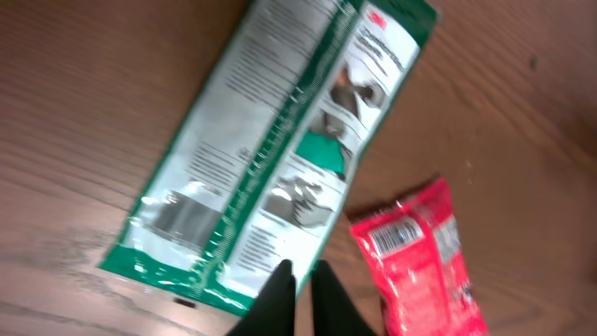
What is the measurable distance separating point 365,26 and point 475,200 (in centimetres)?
21.0

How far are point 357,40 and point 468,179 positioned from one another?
0.185 meters

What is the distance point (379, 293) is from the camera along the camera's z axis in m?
0.282

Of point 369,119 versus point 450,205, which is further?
point 450,205

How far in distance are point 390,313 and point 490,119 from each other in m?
0.219

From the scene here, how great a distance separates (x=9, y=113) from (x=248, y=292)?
0.190 meters

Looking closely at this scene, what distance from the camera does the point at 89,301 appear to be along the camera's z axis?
0.203m

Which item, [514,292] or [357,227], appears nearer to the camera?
[357,227]

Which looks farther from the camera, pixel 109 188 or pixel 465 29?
pixel 465 29

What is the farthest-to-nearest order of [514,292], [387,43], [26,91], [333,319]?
[514,292], [387,43], [26,91], [333,319]

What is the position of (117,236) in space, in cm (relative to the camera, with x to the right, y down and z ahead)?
(-12.5, 4.6, 20.5)

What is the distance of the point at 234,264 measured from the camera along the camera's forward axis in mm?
219

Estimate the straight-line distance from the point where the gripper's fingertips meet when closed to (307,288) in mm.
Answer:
174

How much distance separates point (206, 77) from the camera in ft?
0.705

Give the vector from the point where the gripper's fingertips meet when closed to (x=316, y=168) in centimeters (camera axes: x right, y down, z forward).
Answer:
(1.3, -3.4, 13.4)

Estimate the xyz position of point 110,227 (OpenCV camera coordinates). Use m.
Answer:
(-0.128, 0.039, 0.203)

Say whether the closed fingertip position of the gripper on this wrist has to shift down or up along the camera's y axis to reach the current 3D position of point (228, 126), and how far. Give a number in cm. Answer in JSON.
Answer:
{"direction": "up", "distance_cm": 6.4}

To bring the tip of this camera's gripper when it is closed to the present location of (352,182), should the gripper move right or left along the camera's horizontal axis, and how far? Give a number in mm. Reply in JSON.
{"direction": "right", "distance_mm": 46}

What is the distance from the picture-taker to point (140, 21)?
19.9 cm

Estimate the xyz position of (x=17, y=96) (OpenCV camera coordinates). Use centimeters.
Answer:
(-17.1, -4.4, 18.1)

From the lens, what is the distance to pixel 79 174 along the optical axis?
0.195 meters

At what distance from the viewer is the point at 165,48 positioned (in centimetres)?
20.6

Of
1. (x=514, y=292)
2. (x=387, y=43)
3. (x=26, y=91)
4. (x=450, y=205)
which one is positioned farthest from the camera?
(x=514, y=292)

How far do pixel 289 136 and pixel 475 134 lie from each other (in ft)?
0.668

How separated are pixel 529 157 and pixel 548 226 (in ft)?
0.301

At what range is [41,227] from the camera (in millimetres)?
190

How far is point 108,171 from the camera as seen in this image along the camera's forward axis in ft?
0.657
